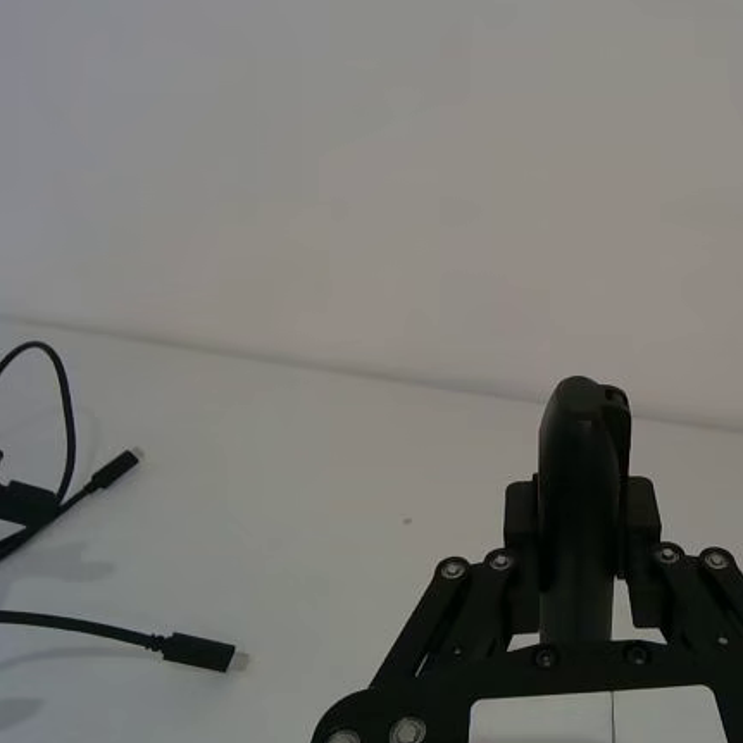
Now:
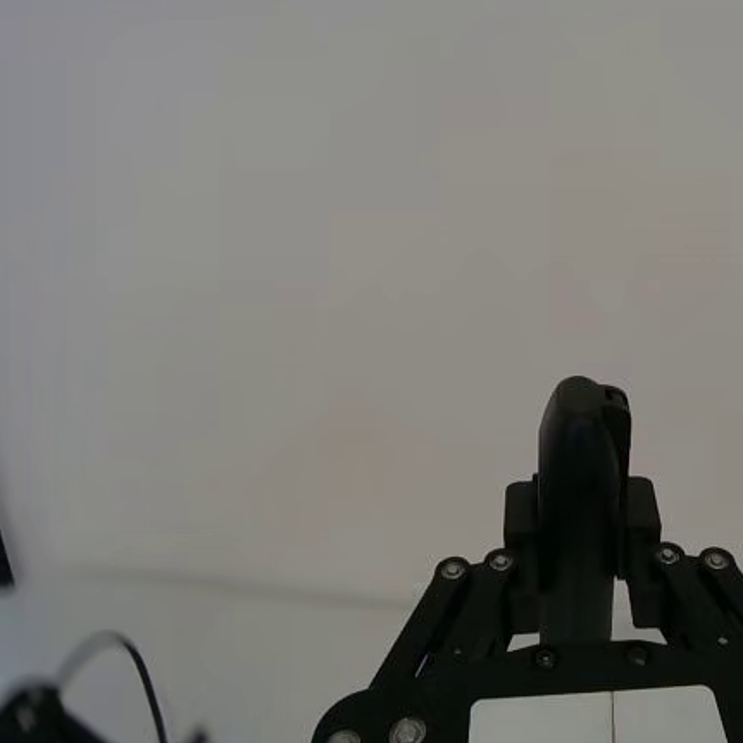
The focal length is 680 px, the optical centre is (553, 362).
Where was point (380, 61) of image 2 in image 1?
out of view
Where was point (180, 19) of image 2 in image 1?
out of view
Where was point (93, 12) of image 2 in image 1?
out of view
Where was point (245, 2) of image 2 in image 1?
out of view
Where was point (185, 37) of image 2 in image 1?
out of view
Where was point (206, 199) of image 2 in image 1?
out of view
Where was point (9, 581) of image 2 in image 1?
out of view
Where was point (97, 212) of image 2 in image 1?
out of view
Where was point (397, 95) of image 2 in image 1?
out of view
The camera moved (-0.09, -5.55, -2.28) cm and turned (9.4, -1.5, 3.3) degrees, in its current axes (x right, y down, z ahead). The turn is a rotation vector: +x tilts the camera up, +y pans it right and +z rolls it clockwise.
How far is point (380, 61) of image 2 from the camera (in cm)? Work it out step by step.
Same point in image 1: out of view, so can't triangulate
Depth by eye ≈ 39.4 cm
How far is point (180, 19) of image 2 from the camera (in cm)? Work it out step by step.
Same point in image 1: out of view, so can't triangulate
Depth by eye ≈ 40.3 cm
